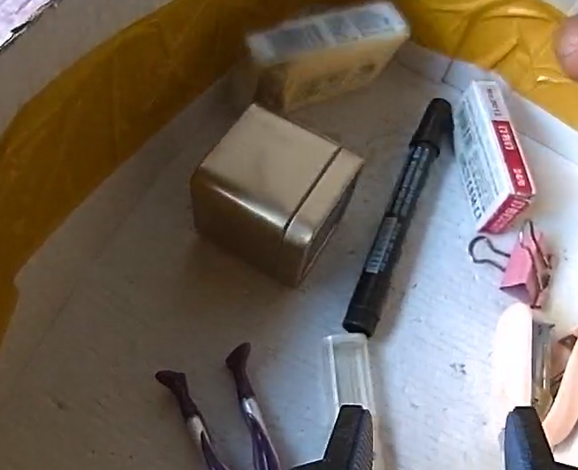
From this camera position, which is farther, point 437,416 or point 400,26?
point 400,26

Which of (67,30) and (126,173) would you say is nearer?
(67,30)

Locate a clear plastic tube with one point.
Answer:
[353, 394]

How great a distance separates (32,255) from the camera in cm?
18.4

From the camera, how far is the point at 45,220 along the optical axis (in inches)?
7.26

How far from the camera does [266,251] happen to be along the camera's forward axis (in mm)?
212

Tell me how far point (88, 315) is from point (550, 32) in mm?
248

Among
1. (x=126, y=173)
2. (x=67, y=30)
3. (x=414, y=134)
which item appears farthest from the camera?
(x=414, y=134)

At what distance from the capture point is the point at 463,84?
11.25 inches

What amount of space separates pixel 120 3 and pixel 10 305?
10.9 cm

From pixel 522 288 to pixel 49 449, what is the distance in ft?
0.71

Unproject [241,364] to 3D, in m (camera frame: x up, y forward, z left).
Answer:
(-0.049, 0.209, 0.020)

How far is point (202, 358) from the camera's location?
0.699 feet

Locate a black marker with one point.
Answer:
(401, 217)

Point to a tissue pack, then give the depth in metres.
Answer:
(328, 53), 0.237 metres

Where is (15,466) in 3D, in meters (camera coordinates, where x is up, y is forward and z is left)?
(-0.085, 0.184, 0.115)

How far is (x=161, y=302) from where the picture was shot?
22.3 centimetres

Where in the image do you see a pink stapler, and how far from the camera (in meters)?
(560, 376), 0.199 meters

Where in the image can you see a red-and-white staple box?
[496,155]

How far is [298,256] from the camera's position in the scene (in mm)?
201

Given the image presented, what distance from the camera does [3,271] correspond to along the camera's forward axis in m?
0.17

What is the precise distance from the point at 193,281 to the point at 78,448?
0.274ft

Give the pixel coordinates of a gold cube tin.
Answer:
(277, 190)
